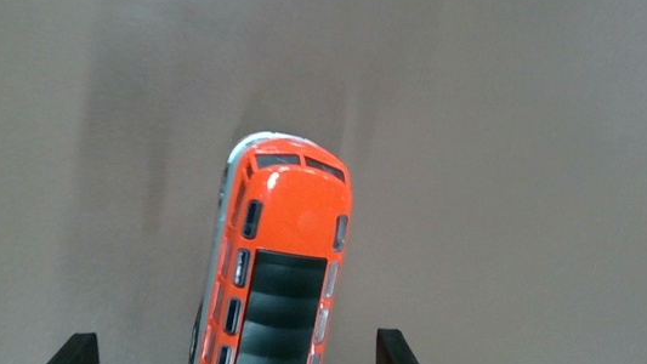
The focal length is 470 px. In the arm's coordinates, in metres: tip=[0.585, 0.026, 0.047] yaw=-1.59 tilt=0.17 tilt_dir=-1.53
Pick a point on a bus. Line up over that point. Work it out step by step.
Bus: at (273, 297)
Going straight down, the gripper lands at: (238, 335)
Error right in the picture ~ 0.013 m
Error up in the picture ~ 0.012 m
Picture right, in the arm's axes = (cos(yaw), sin(yaw)) = (cos(-1.59), sin(-1.59)) = (-0.019, -1.000)
Picture up, in the arm's axes = (-sin(yaw), cos(yaw)) = (1.000, -0.019)
Move = error right * picture right + error up * picture up = 0.013 * (-0.019, -1.000) + 0.012 * (1.000, -0.019) = (0.012, -0.013) m
Target = tip + move = (0.585, 0.026) + (0.012, -0.013) = (0.597, 0.013) m
Distance to move = sqrt(0.012**2 + (-0.013)**2) = 0.018 m
Lined up to begin with (within 0.02 m)? 0.018 < 0.02, so yes
